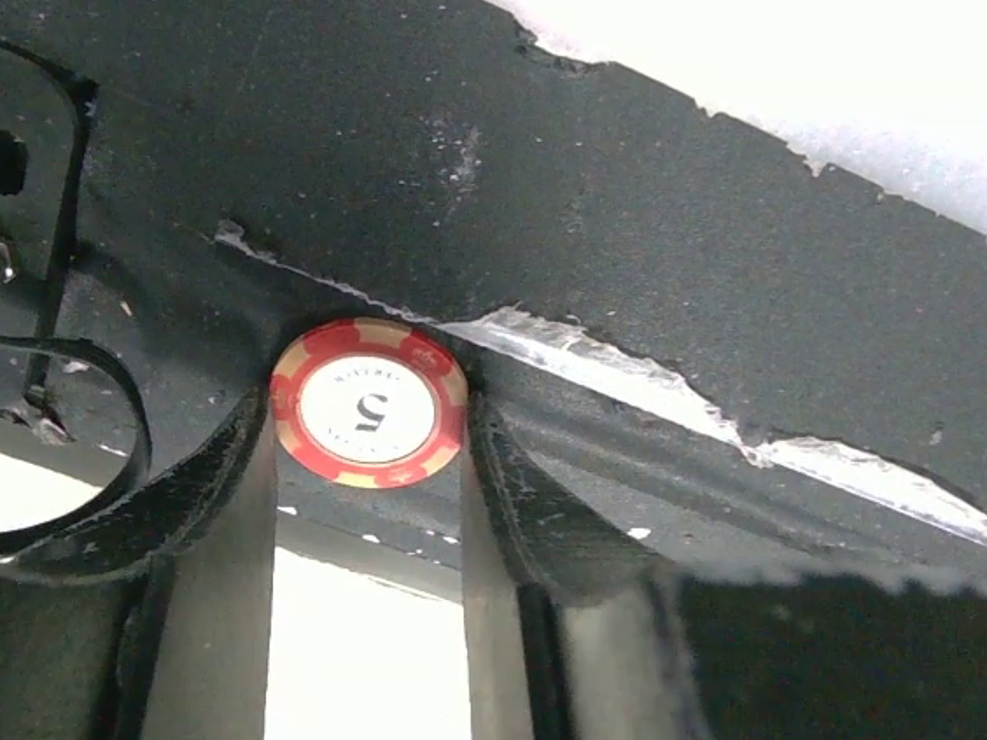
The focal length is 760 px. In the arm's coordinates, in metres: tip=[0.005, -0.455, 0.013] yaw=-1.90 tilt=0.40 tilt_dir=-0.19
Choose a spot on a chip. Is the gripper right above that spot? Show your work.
Chip: at (368, 390)
Where the gripper would land: (380, 413)
Error right in the image ~ -0.001 m
Error up in the image ~ 0.010 m
Image right, in the arm's axes = (cos(yaw), sin(yaw)) = (cos(-1.90), sin(-1.90)) = (-0.323, -0.946)
Image up, in the arm's axes = (-sin(yaw), cos(yaw)) = (0.946, -0.323)
Move = error right * image right + error up * image up = -0.001 * (-0.323, -0.946) + 0.010 * (0.946, -0.323) = (0.010, -0.002) m
Target = tip + move = (0.005, -0.455) + (0.010, -0.002) = (0.015, -0.457) m
Distance to move = sqrt(0.010**2 + (-0.002)**2) = 0.010 m
Lined up (within 0.02 m)? 0.010 < 0.02, so yes
